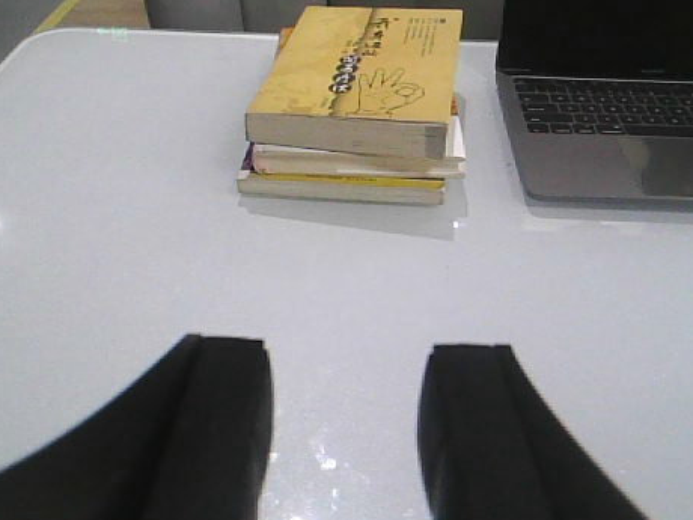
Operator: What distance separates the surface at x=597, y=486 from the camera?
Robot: The range from the camera to the surface at x=597, y=486 is 8.4cm.
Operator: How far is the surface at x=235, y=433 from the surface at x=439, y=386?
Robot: The distance from the surface at x=235, y=433 to the surface at x=439, y=386 is 2.9cm.
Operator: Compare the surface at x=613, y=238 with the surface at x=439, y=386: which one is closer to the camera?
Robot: The nearer to the camera, of the surface at x=613, y=238 and the surface at x=439, y=386, is the surface at x=439, y=386.
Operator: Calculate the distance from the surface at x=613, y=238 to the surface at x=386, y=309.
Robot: The actual distance between the surface at x=613, y=238 and the surface at x=386, y=309 is close to 17.7cm.
